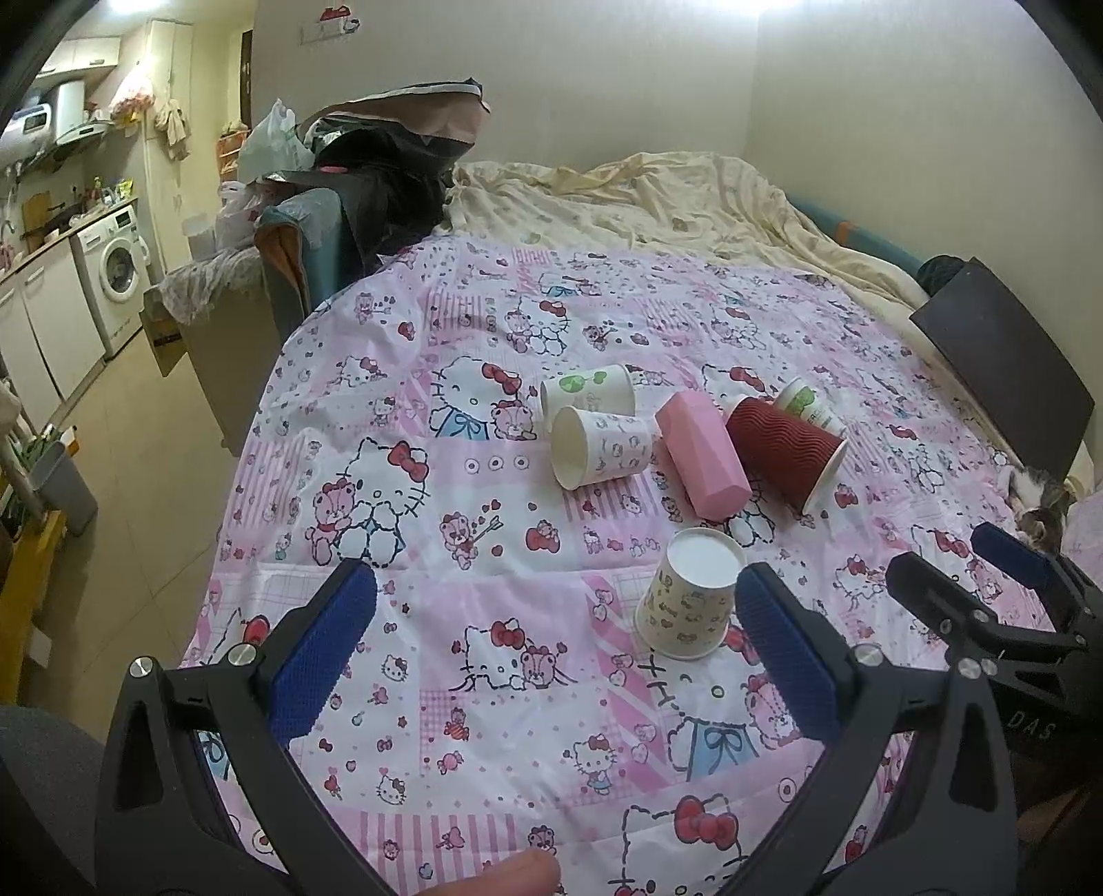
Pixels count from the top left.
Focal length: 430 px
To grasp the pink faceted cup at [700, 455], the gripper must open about 5.8 centimetres.
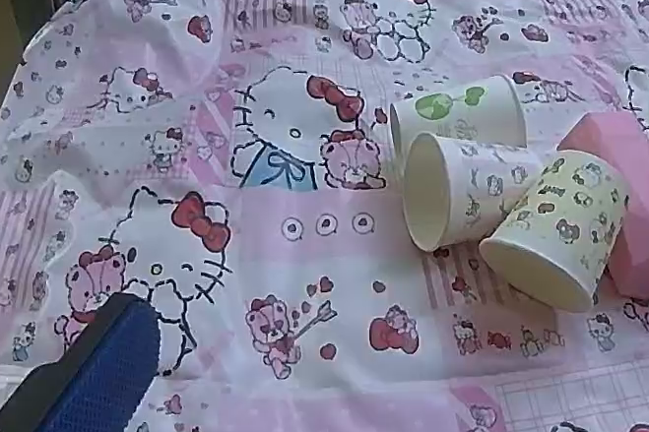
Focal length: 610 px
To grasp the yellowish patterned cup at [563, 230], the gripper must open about 8.2 centimetres.
